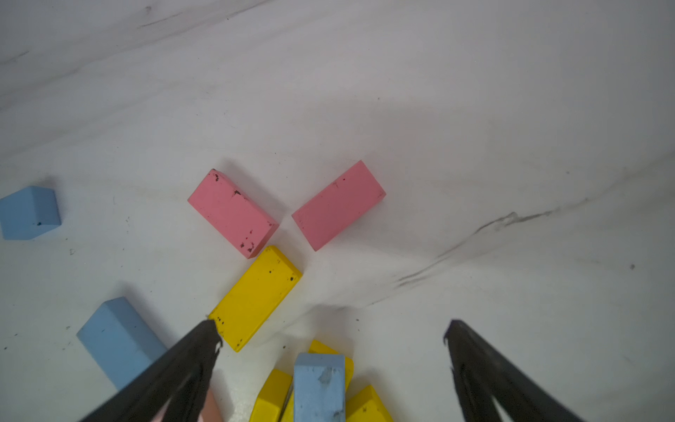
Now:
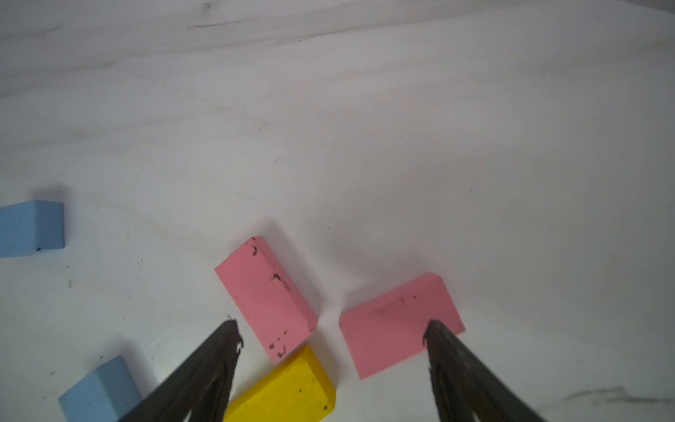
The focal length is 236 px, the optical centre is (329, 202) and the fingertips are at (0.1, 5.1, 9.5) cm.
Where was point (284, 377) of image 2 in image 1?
[256, 265]
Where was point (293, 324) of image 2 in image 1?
[256, 224]
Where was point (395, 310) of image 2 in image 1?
[331, 192]
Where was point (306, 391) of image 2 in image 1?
[274, 271]
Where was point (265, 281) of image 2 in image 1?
[229, 198]
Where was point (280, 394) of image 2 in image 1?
[254, 278]
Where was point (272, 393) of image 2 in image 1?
[249, 279]
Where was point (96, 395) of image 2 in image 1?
[108, 322]
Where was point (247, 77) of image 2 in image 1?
[190, 56]
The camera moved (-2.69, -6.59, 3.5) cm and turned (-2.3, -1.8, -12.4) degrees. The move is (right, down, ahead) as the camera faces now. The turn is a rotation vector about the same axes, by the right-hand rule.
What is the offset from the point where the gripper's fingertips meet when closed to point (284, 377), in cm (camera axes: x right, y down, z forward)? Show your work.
Same point in image 1: (256, 265)
Lens distortion: small
With the camera's turn undone = (256, 265) rotated by (2.3, 1.8, 12.4) degrees = (254, 238)
Disparity in y = 238 − 377 = -139 px
Pixels from centre = 238 − 202 = 36 px
Depth = (focal length × move down − pixels from centre × move ahead) ÷ disparity = (236 × (-6.59) − 36 × 3.5) ÷ (-139) = (-1555.24 − 126) ÷ (-139) = -1681.24 ÷ (-139) = 12.1 cm
Right of the camera ≈ -2.3 cm
Down from the camera ≈ 8.3 cm
From the fingertips = (right, down, depth) − fingertips = (-2.3, 8.3, 12.1) − (0.1, 5.1, 9.5) = (-2.4, 3.2, 2.6) cm
If I closed now, would that point be between the fingertips? no
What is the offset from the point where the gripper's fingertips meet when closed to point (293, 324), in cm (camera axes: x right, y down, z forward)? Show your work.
Same point in image 1: (256, 224)
Lens distortion: small
With the camera's turn undone = (256, 224) rotated by (2.3, 1.8, 12.4) degrees = (262, 199)
Disparity in y = 199 − 324 = -125 px
Pixels from centre = 199 − 202 = -3 px
Depth = (focal length × move down − pixels from centre × move ahead) ÷ disparity = (236 × (-6.59) − (-3) × 3.5) ÷ (-125) = (-1555.24 − (-10.5)) ÷ (-125) = -1544.74 ÷ (-125) = 12.4 cm
Right of the camera ≈ -1.9 cm
Down from the camera ≈ 5.9 cm
From the fingertips = (right, down, depth) − fingertips = (-1.9, 5.9, 12.4) − (0.1, 5.1, 9.5) = (-2.0, 0.8, 2.9) cm
If I closed now, would that point be between the fingertips? no
